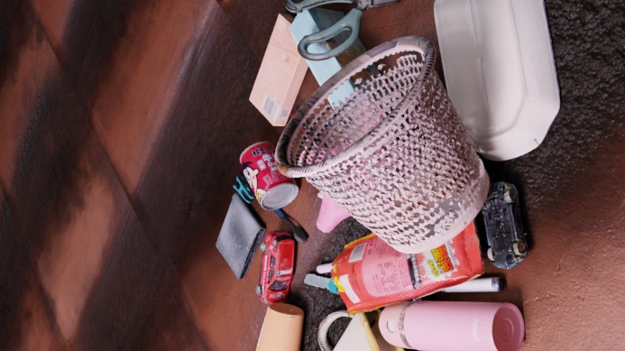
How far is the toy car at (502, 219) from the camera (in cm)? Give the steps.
Edges: (499, 181), (509, 269)
Real span across the view ≈ 10.7 cm
Apparent span = √((509 - 499)² + (269 - 181)²) = 89 px
Focal length ≈ 830 px
Distance = focal length × real span / apparent span = 830 × 10.7 / 89 = 99.8 cm
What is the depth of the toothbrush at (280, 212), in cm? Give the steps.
Edges: (238, 178), (308, 236)
Real span across the view ≈ 15.0 cm
Apparent span = √((308 - 238)² + (236 - 178)²) = 91 px
Distance = focal length × real span / apparent span = 830 × 15.0 / 91 = 136.8 cm
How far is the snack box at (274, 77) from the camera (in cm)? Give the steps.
Edges: (291, 17), (258, 110)
Real span across the view ≈ 15.6 cm
Apparent span = √((291 - 258)² + (110 - 17)²) = 99 px
Distance = focal length × real span / apparent span = 830 × 15.6 / 99 = 130.8 cm
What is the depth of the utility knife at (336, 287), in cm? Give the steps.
Edges: (305, 276), (361, 300)
Real span across the view ≈ 9.1 cm
Apparent span = √((361 - 305)² + (300 - 276)²) = 61 px
Distance = focal length × real span / apparent span = 830 × 9.1 / 61 = 123.8 cm
